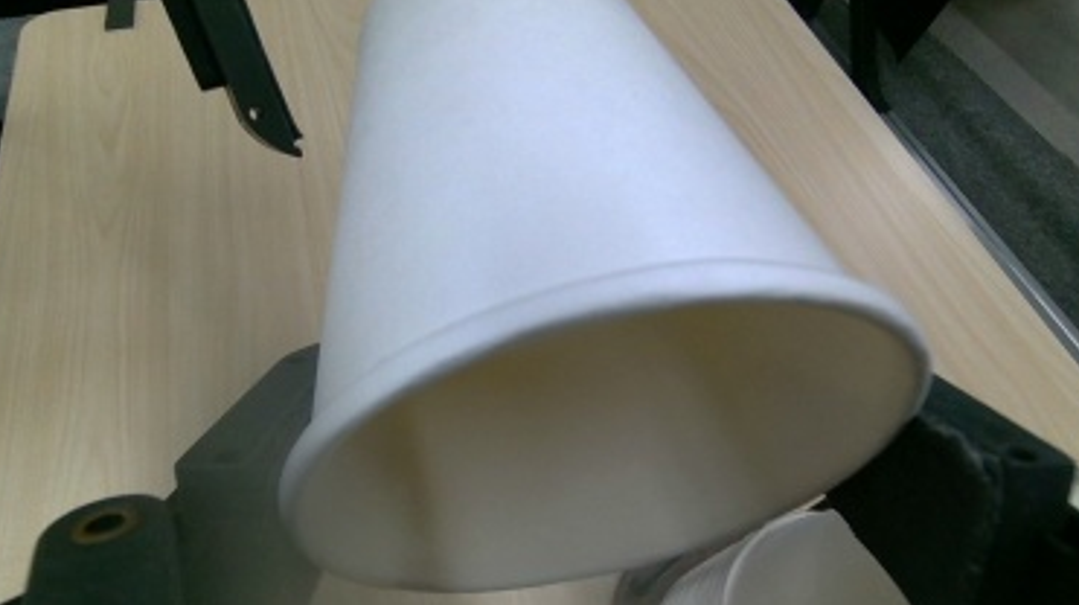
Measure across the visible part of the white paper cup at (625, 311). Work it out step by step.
True size ≈ 7.3 cm
Endpoints: (578, 575), (671, 60)
Size in the image = √((671 − 578)² + (575 − 60)²) = 523 px
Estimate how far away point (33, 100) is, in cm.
44.3
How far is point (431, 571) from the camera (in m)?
0.086
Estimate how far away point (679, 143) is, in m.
0.062
